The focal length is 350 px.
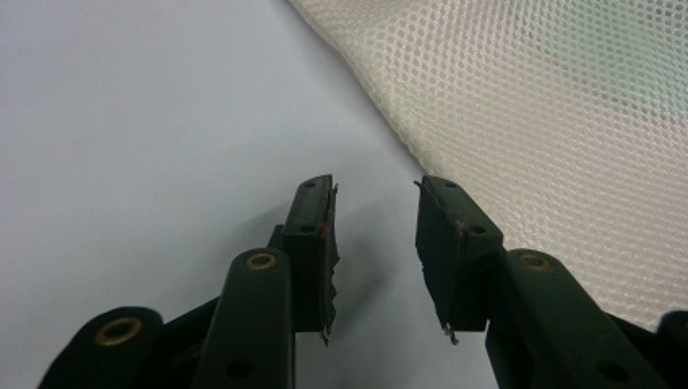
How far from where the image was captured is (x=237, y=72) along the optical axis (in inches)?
6.08

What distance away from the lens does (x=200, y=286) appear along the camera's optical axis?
0.115 metres

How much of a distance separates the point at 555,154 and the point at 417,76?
0.212ft

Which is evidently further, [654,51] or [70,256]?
[654,51]

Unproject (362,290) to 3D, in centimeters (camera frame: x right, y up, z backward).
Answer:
(0.7, -3.2, -11.6)

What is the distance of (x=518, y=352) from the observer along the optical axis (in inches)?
2.45

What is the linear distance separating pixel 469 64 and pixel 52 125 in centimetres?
17.3

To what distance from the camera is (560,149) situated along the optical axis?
14.3 centimetres

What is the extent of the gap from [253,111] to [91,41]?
8.4cm

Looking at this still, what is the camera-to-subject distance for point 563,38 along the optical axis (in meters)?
0.161

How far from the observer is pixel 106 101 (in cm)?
14.4

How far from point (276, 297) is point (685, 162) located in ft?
0.577

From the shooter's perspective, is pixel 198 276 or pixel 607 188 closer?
pixel 198 276

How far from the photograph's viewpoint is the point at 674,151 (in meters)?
0.145

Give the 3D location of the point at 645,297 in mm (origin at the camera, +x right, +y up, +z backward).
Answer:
(102, -35, -118)

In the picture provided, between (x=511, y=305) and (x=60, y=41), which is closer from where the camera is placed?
(x=511, y=305)

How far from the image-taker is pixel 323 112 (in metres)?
0.147

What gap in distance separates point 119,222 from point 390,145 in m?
0.104

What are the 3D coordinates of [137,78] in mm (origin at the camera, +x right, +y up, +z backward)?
(-88, 49, -149)

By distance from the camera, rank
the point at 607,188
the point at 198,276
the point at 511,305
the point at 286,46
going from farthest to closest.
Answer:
the point at 286,46 > the point at 607,188 > the point at 198,276 > the point at 511,305

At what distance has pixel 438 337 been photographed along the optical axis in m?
0.111

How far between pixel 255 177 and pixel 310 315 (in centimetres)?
6.9

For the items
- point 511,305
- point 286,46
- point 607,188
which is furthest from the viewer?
point 286,46
